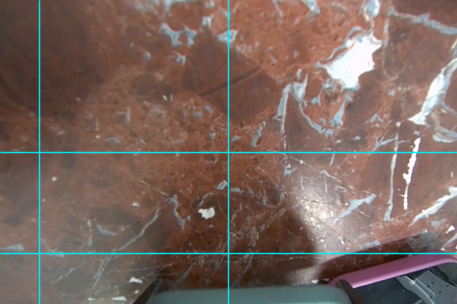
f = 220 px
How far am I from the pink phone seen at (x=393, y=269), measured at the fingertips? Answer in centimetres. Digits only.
6.8
